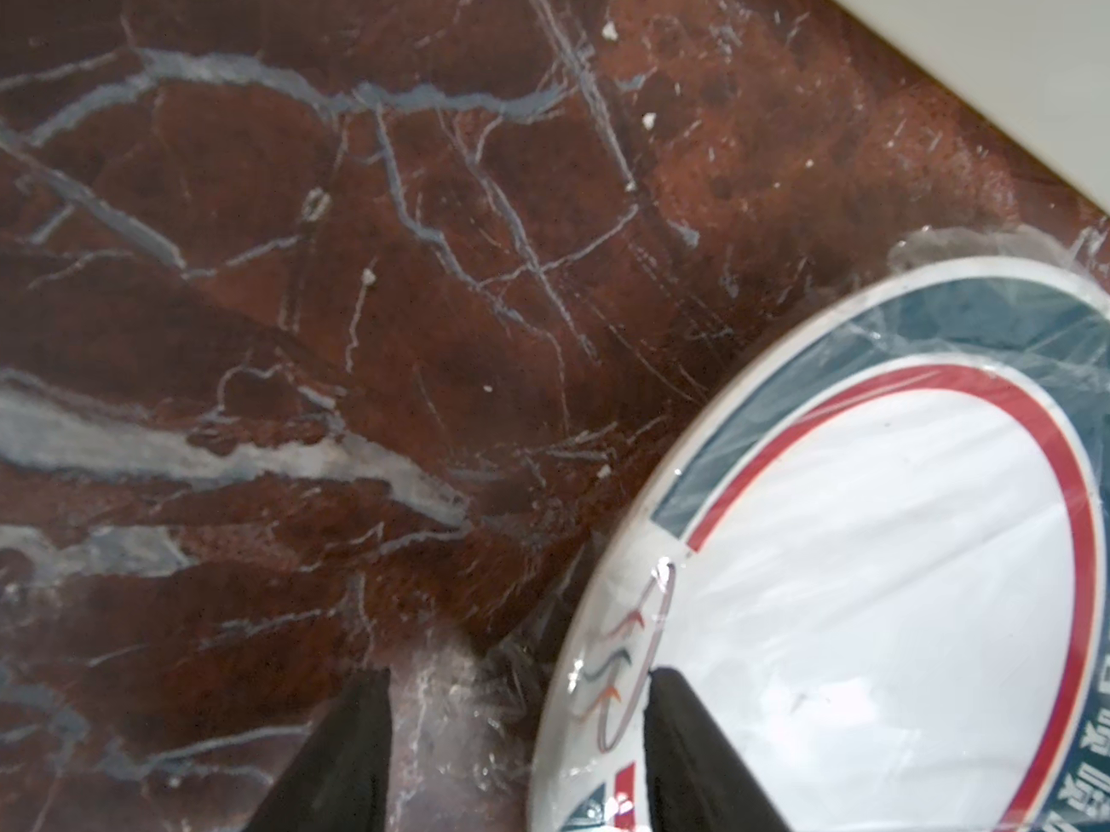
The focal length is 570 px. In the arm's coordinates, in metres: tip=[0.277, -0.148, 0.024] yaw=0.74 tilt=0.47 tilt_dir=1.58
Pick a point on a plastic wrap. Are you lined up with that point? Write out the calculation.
Plastic wrap: at (964, 562)
Spot straight below the gripper: (490, 650)
Offset right in the picture: about 0.111 m
Offset up in the picture: about 0.004 m
Picture right, in the arm's axes = (cos(yaw), sin(yaw)) = (cos(0.74), sin(0.74)) = (0.738, 0.674)
Picture up, in the arm's axes = (-sin(yaw), cos(yaw)) = (-0.674, 0.738)
Move = offset right * picture right + offset up * picture up = 0.111 * (0.738, 0.674) + 0.004 * (-0.674, 0.738) = (0.079, 0.078) m
Goal = tip + move = (0.277, -0.148) + (0.079, 0.078) = (0.356, -0.070) m
Distance to move = sqrt(0.079^2 + 0.078^2) = 0.111 m
Lined up (within 0.02 m)? 0.111 >= 0.02, so no
